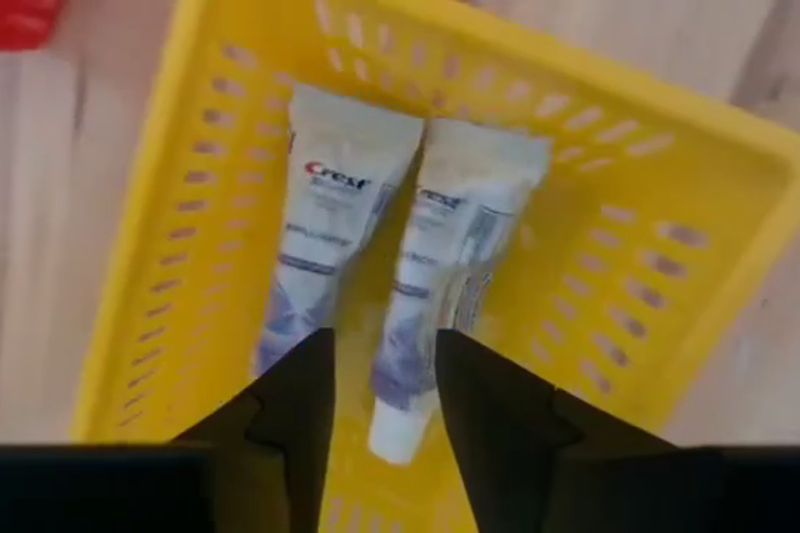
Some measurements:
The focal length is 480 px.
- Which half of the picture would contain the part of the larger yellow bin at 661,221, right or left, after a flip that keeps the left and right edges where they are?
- right
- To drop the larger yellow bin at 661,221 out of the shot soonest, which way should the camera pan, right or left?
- left
